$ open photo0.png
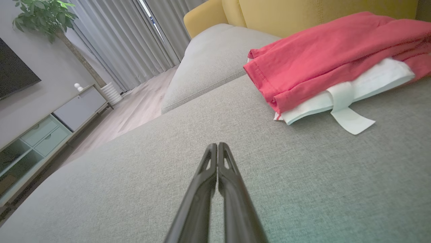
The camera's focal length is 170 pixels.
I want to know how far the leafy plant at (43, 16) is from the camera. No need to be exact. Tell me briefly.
Close to 2.2 m.
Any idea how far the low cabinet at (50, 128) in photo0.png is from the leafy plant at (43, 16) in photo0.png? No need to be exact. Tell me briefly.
I'd say 1.8 m.
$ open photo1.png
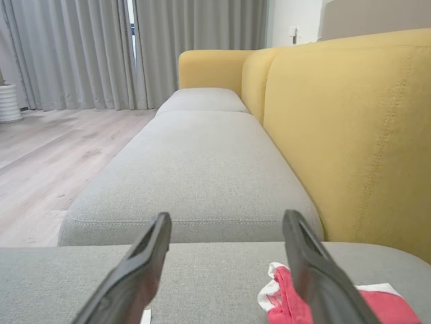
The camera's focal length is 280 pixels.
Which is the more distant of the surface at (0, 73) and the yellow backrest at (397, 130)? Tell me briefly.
It would be the surface at (0, 73).
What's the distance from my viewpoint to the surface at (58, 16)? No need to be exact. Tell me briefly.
Maybe 3.4 m.
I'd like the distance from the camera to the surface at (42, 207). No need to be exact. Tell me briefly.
1.3 m, roughly.
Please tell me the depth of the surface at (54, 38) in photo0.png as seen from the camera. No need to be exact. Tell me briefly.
Close to 2.5 m.
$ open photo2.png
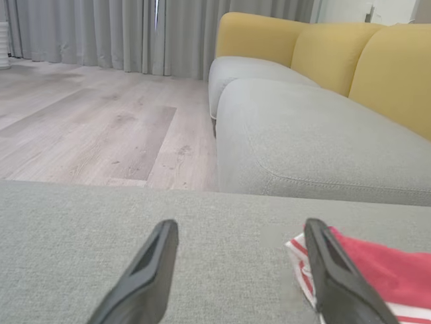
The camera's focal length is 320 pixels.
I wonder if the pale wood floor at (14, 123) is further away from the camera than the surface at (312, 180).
yes
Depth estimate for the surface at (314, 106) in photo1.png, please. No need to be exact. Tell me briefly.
Maybe 0.7 m.
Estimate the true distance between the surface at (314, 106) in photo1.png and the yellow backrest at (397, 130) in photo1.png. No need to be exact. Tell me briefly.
0.3 m
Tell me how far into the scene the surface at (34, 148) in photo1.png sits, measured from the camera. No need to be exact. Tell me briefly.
Approximately 2.1 m.
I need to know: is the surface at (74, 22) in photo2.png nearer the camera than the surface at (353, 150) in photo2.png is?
no
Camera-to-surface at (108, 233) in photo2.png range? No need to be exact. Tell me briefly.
The surface at (108, 233) in photo2.png sits about 0.3 m away.
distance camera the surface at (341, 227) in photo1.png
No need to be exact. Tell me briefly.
About 0.6 m.
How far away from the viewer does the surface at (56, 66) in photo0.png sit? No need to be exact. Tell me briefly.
Close to 2.5 m.
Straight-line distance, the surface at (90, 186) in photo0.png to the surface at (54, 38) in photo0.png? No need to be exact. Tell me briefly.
~3.7 m
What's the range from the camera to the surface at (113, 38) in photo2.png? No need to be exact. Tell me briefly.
Around 3.5 m.
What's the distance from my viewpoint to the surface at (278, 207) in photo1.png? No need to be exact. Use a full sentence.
The camera is 0.6 m from the surface at (278, 207) in photo1.png.
